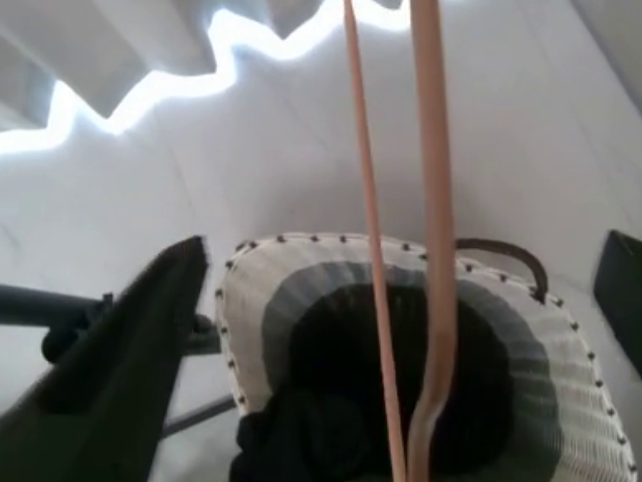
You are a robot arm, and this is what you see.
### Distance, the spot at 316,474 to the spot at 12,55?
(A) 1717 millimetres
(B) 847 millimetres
(B) 847 millimetres

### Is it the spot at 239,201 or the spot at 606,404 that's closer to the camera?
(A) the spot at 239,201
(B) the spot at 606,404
(B) the spot at 606,404

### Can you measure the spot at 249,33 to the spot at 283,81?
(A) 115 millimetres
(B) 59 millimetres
(A) 115 millimetres

